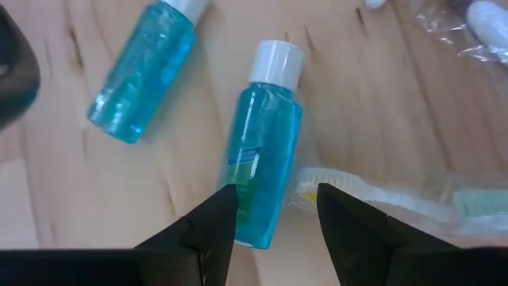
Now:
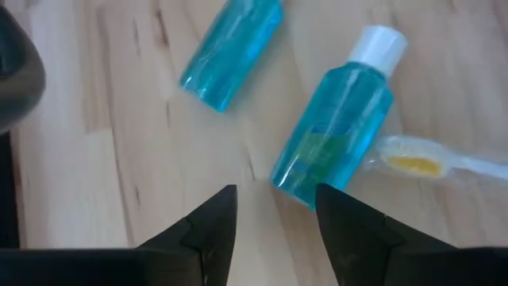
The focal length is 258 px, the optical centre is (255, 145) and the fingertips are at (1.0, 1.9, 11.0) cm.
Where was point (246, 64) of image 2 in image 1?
[160, 91]
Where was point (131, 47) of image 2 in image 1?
[45, 70]
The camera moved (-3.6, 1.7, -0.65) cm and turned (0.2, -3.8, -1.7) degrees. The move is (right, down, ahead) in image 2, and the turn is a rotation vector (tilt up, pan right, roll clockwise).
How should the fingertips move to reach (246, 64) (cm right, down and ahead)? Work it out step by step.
Same point in image 1: (160, 91)
Lens distortion: small
Without the rotation = (160, 91) rotated by (-0.2, 3.8, 1.7) degrees = (181, 91)
Parallax in x = 181 - 246 = -65 px
Pixels from centre = 181 - 255 = -74 px
Depth = (focal length · move right - pixels from centre · move ahead) / parallax = (258 · (-3.6) - (-74) · (-0.65)) / (-65) = (-928.8 - 48.1) / (-65) = -976.9 / (-65) = 15.0 cm
Right of the camera = (x - centre x) · depth / focal length = (246 - 255) · 15.0 / 258 = -0.5 cm
Down from the camera = (y - centre y) · depth / focal length = (64 - 145) · 15.0 / 258 = -4.7 cm
Offset = (right, down, depth) - fingertips = (-0.5, -4.7, 15.0) - (1.0, 1.9, 11.0) = (-1.5, -6.6, 4.0) cm
Would closing now pinch that exact spot? no
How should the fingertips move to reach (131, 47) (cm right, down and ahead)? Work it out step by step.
Same point in image 1: (45, 70)
Lens distortion: small
Without the rotation = (45, 70) rotated by (-0.2, 3.8, 1.7) degrees = (74, 69)
Parallax in x = 74 - 131 = -57 px
Pixels from centre = 74 - 255 = -181 px
Depth = (focal length · move right - pixels from centre · move ahead) / parallax = (258 · (-3.6) - (-181) · (-0.65)) / (-57) = (-928.8 - 117.65) / (-57) = -1046.45 / (-57) = 18.4 cm
Right of the camera ≈ -9.0 cm
Down from the camera ≈ -7.1 cm
Offset = (right, down, depth) - fingertips = (-9.0, -7.1, 18.4) - (1.0, 1.9, 11.0) = (-10.0, -9.0, 7.4) cm
Would closing now pinch that exact spot? no
